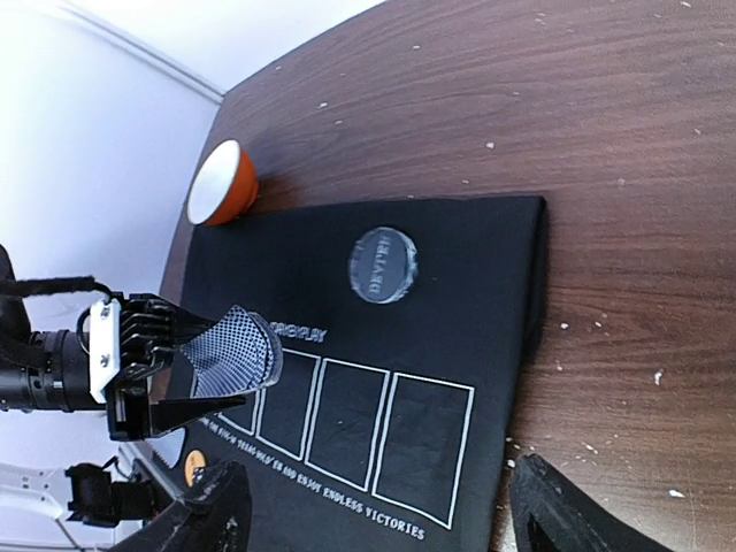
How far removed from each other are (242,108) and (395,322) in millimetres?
525

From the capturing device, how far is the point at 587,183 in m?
0.229

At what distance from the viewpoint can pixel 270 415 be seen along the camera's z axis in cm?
35.1

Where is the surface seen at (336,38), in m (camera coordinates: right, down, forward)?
(-0.054, -0.339, 0.493)

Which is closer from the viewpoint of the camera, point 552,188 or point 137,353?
point 137,353

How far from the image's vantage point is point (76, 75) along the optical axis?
0.520 metres

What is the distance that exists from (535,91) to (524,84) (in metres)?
0.013

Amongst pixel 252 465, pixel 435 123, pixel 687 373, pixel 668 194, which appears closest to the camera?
pixel 687 373

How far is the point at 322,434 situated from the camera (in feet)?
1.000

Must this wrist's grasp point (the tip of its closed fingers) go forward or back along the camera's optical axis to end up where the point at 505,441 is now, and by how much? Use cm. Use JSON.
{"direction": "forward", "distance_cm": 10.8}

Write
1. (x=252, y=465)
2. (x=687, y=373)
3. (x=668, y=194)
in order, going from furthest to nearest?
(x=252, y=465), (x=668, y=194), (x=687, y=373)

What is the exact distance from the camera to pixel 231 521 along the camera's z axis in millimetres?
80

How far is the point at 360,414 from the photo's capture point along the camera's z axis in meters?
0.287

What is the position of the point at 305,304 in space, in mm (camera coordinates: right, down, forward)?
(-63, 29, 359)

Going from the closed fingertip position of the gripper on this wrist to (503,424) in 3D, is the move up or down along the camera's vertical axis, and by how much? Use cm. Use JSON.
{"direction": "down", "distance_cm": 3.1}

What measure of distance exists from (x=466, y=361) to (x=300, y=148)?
33.1 centimetres

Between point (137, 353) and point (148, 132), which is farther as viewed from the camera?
point (148, 132)

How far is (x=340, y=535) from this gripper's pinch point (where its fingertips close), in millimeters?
232

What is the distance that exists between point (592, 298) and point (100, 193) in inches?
29.85

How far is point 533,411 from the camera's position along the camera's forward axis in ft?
0.701

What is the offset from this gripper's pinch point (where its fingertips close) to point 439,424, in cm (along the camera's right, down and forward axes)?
(4.1, 4.3, 14.6)

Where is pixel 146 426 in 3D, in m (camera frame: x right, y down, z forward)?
(-0.147, 0.099, 0.211)

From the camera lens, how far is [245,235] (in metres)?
0.453

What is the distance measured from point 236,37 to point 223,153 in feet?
0.917

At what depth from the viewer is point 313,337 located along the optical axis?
34.1 centimetres

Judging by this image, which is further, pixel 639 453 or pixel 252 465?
pixel 252 465

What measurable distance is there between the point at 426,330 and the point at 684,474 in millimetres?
194
